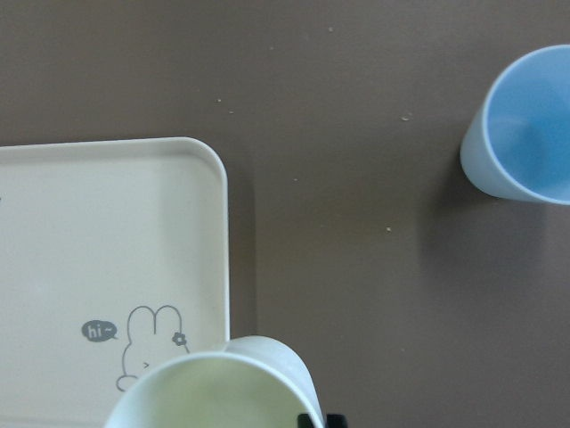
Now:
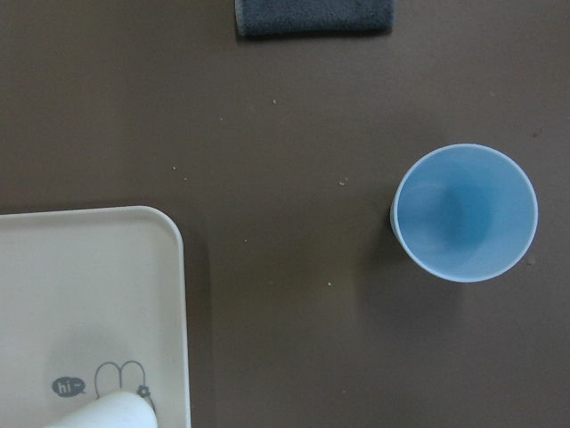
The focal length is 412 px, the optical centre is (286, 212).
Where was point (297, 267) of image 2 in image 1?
[351, 209]
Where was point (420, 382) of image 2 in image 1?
[489, 341]
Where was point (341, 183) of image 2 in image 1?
[405, 117]
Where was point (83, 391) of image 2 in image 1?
[114, 336]
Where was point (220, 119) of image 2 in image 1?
[272, 47]
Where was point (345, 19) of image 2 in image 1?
out of view
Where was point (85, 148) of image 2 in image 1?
[127, 78]
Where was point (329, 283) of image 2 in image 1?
[388, 229]
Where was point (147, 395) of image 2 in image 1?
[183, 343]
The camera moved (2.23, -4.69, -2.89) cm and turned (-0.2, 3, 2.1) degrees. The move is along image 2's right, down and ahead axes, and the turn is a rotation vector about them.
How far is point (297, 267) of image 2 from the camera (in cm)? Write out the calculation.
Same point in image 1: (351, 209)
Lens distortion: small
Without the rotation = (351, 209) rotated by (0.2, -3, -2.1) degrees = (329, 206)
Disparity in y = 206 - 267 = -61 px
Pixels from centre = 206 - 212 = -6 px
Depth = (focal length · move down - pixels from centre · move ahead) / disparity = (412 · (-4.69) - (-6) · (-2.89)) / (-61) = (-1932.28 - 17.34) / (-61) = -1949.62 / (-61) = 32.0 cm
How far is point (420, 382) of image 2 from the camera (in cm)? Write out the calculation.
Same point in image 1: (489, 341)
Lens distortion: small
Without the rotation = (489, 341) rotated by (0.2, -3, -2.1) degrees = (467, 329)
Disparity in y = 329 - 382 = -53 px
Pixels from centre = 329 - 212 = 117 px
Depth = (focal length · move down - pixels from centre · move ahead) / disparity = (412 · (-4.69) - 117 · (-2.89)) / (-53) = (-1932.28 - (-338.13)) / (-53) = -1594.15 / (-53) = 30.1 cm
